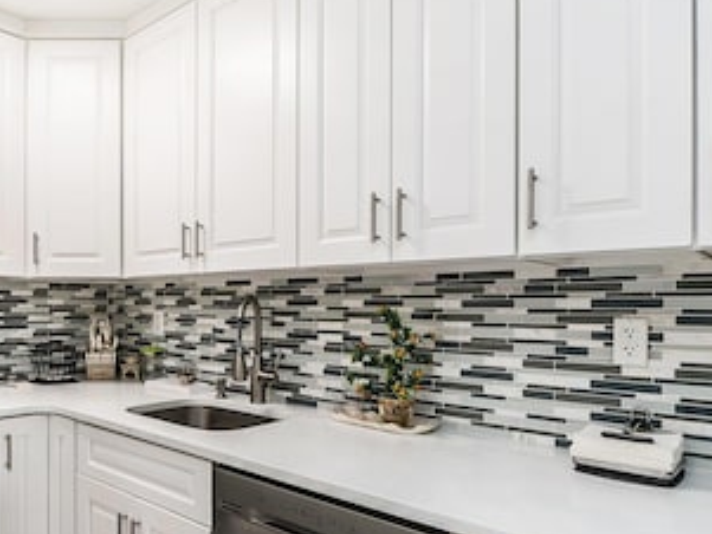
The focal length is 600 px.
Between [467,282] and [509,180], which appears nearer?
[509,180]

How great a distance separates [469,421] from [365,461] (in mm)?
484

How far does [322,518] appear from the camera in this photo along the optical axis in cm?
129

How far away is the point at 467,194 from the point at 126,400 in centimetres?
147

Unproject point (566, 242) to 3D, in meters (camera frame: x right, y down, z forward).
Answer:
(0.43, -0.05, 1.40)

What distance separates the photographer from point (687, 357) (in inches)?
62.0

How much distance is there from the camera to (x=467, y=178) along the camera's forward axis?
5.05 feet

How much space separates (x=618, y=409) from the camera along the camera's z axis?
5.36 ft

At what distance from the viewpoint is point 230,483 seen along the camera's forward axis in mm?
1462

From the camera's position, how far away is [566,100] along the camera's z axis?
55.9 inches

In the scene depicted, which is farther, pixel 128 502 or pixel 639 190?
pixel 128 502

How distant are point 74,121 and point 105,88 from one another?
7.5 inches

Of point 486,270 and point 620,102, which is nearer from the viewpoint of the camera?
point 620,102

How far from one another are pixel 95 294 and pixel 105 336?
272 mm

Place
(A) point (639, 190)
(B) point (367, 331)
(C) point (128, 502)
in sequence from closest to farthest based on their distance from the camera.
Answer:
(A) point (639, 190), (C) point (128, 502), (B) point (367, 331)

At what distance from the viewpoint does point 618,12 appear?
4.51 feet

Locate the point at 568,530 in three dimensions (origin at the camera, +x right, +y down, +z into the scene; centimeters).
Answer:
(35, 45, 109)

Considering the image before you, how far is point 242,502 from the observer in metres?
1.43

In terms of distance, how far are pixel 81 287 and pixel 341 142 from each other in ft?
5.80

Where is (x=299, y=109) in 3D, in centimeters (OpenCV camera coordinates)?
(-19, -47, 185)

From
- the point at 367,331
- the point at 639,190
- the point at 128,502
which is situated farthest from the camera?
the point at 367,331

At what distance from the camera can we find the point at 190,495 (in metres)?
1.55

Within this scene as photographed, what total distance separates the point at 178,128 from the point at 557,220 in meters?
1.40
